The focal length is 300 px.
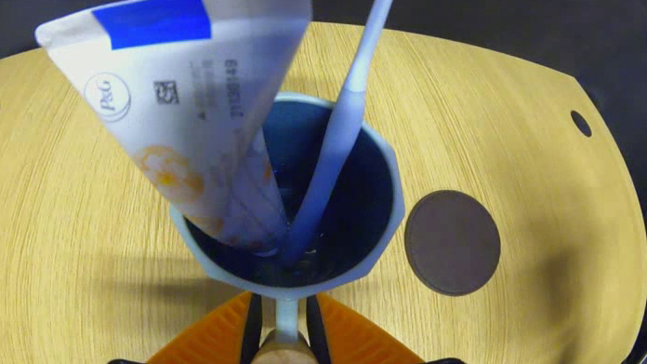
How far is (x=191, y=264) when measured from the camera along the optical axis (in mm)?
207

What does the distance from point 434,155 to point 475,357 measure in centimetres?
23.6

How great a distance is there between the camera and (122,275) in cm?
19.0

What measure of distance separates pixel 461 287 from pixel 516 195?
0.471ft

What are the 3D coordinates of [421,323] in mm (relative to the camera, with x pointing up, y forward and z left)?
(-134, 217, -87)

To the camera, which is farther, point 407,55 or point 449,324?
point 407,55

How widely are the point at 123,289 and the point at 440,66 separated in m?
0.463

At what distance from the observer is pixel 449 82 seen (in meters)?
0.351

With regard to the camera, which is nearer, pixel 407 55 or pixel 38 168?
pixel 38 168

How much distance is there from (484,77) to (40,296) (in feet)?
2.042

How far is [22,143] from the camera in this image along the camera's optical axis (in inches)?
8.32

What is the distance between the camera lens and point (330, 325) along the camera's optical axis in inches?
4.38

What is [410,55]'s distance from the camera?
1.178 feet

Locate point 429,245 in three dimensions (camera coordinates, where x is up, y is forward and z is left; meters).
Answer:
(-0.063, 0.248, -0.095)

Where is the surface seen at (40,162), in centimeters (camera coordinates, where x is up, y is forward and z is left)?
(2.0, 21.0, 30.0)

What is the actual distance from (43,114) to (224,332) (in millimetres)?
366

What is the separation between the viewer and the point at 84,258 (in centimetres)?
18.6

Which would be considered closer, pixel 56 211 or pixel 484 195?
pixel 56 211

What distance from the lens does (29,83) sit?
9.60 inches

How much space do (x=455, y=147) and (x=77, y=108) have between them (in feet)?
1.424

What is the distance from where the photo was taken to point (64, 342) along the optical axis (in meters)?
0.147
